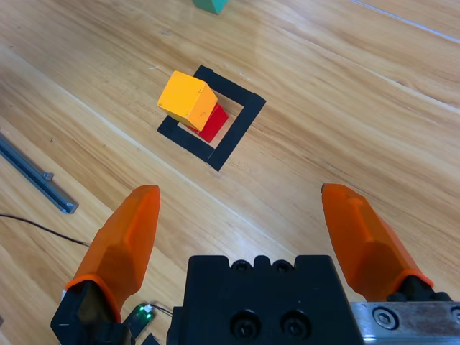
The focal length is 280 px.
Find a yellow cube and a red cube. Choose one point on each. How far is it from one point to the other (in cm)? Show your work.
Yellow cube: pixel (187, 98), depth ≈ 27.2 cm
Red cube: pixel (218, 118), depth ≈ 32.2 cm
Difference across the image ≈ 2.8 cm
Depth difference = 32.2 - 27.2 = 5.0 cm
Total distance = √(difference across the image² + depth difference²) = √(2.8² + 5.0²) = 5.7 cm
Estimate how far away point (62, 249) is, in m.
0.373
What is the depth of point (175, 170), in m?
0.351
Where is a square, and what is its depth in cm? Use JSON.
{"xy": [253, 103], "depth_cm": 33.9}
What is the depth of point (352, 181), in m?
0.299
